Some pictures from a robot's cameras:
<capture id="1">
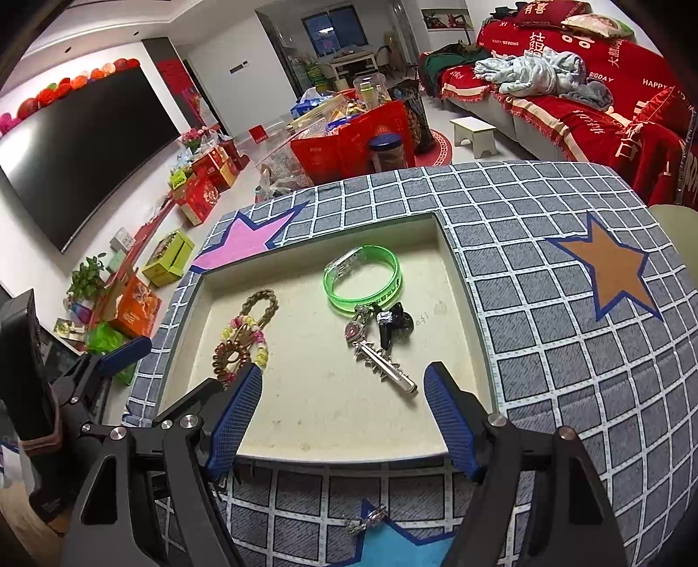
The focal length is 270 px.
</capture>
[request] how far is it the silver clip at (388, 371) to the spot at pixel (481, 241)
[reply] 6.6 inches.
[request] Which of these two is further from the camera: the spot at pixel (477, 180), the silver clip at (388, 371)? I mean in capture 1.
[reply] The spot at pixel (477, 180).
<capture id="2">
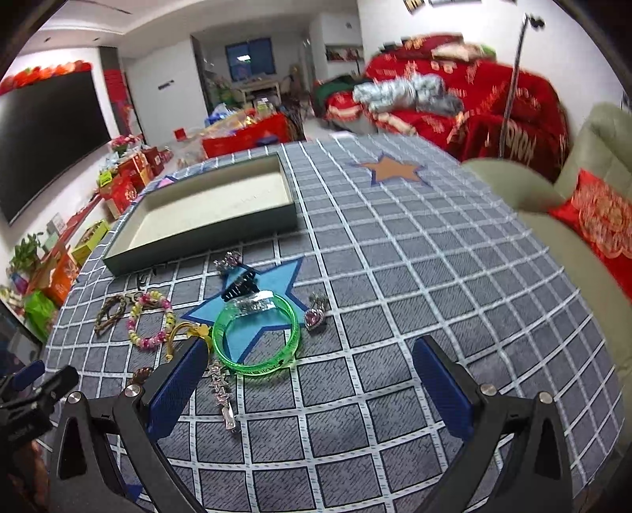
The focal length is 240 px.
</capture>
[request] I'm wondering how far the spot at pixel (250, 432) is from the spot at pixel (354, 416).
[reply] 2.9 inches.
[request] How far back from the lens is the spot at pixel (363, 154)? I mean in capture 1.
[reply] 25.4 inches.
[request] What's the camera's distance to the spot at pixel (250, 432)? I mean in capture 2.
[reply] 5.6 inches.
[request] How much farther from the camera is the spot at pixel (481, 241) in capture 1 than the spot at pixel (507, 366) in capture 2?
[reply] 4.2 inches.
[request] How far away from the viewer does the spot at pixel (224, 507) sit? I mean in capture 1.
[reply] 6.3 inches.
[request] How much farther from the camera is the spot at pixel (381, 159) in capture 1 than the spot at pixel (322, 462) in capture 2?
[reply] 20.2 inches.
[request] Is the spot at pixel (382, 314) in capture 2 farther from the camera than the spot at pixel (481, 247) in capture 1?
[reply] No.
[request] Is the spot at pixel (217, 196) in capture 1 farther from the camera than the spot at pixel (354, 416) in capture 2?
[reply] Yes.
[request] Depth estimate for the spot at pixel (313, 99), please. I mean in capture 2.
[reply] 94.4 inches.
